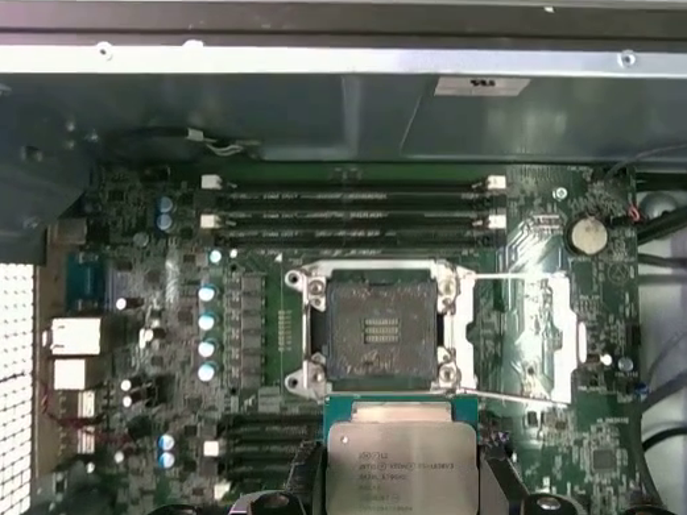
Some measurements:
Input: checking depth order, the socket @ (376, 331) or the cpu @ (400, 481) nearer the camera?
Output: I'd say the cpu.
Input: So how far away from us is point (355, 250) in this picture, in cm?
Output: I'd say 28.3 cm.
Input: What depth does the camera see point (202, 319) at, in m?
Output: Looks like 0.275 m.
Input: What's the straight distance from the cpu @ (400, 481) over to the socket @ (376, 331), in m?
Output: roughly 0.134 m
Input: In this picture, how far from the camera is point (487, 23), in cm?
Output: Its depth is about 13.4 cm.
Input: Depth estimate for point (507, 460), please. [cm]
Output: Roughly 13.8 cm.
